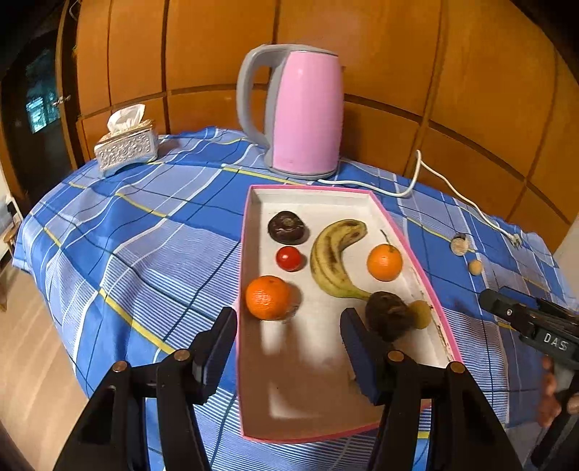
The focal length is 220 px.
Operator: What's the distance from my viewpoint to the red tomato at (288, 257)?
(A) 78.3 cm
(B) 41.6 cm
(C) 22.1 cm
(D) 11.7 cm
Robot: (C) 22.1 cm
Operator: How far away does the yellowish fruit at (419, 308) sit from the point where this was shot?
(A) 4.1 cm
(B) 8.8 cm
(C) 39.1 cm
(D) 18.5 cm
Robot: (D) 18.5 cm
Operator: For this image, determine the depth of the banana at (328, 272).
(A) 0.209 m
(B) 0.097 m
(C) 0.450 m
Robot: (A) 0.209 m
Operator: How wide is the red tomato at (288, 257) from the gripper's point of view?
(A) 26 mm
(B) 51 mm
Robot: (A) 26 mm
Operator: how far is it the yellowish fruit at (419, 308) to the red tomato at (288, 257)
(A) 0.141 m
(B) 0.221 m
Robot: (A) 0.141 m
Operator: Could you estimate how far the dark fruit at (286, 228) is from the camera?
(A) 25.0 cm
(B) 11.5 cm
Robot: (A) 25.0 cm
